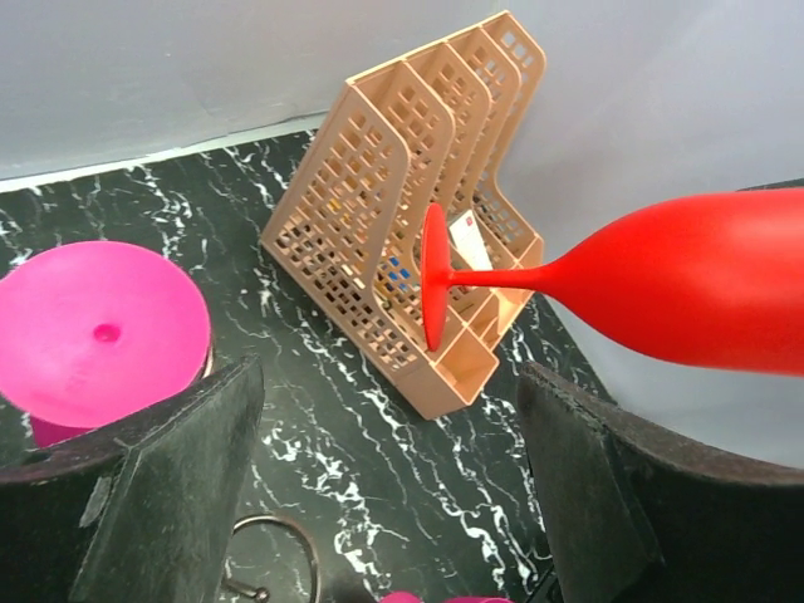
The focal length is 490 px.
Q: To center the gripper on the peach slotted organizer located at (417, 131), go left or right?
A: That's right.
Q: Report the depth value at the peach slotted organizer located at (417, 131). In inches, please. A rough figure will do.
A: Maybe 20 inches.
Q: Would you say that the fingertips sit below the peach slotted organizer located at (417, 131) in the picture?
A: Yes.
